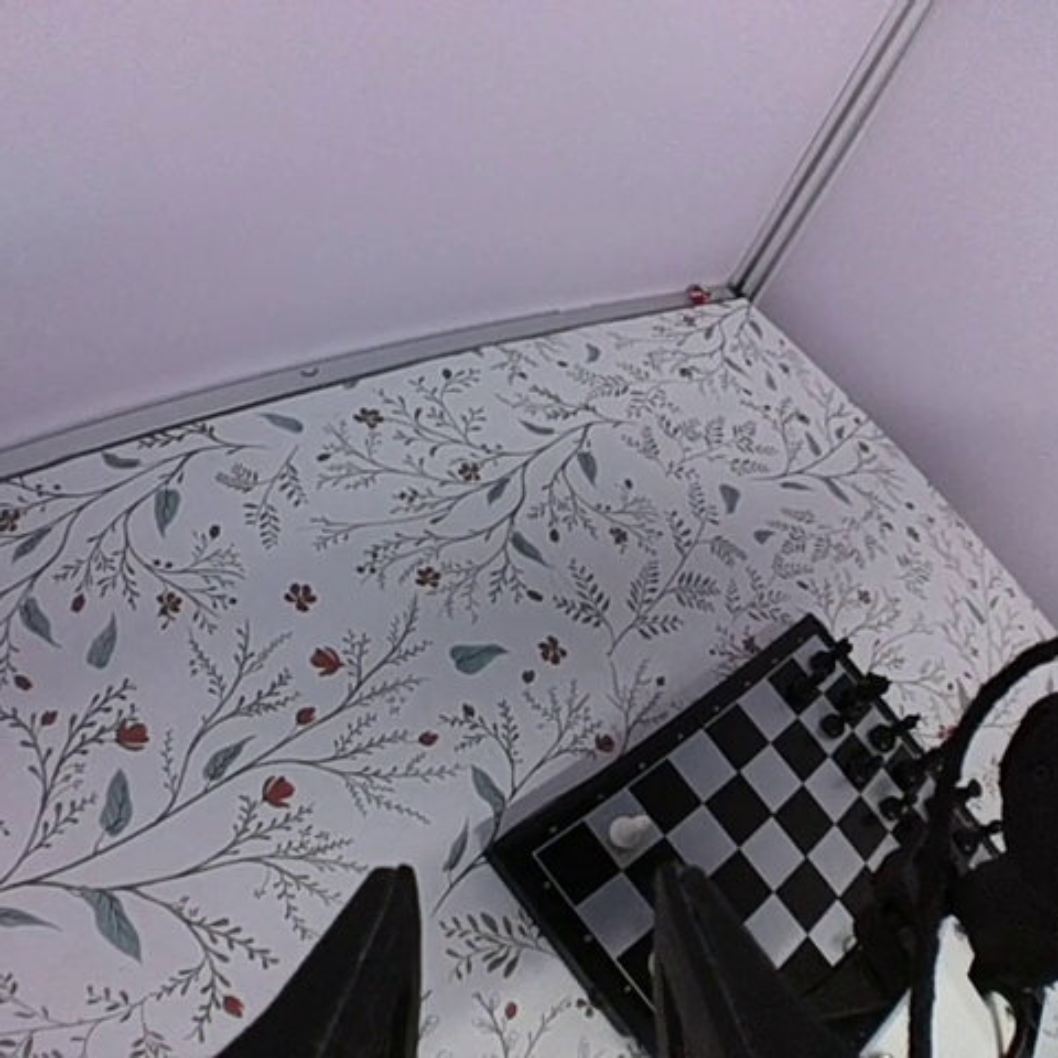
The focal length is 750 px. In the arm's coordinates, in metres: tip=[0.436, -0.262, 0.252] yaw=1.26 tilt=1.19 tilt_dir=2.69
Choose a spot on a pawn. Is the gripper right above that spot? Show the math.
Pawn: at (882, 737)
Spot straight below the gripper: (339, 1000)
Error right in the image ≈ 0.313 m
Error up in the image ≈ 0.159 m
Image right, in the arm's axes = (cos(yaw), sin(yaw)) = (cos(1.26), sin(1.26)) = (0.306, 0.952)
Image up, in the arm's axes = (-sin(yaw), cos(yaw)) = (-0.952, 0.306)
Move = error right × image right + error up × image up = 0.313 × (0.306, 0.952) + 0.159 × (-0.952, 0.306) = (-0.056, 0.347) m
New position = tip + move = (0.436, -0.262) + (-0.056, 0.347) = (0.380, 0.085) m
Length of the move = √((-0.056)² + 0.347²) = 0.351 m
Lined up (within 0.02 m)? 0.351 ≥ 0.02, so no
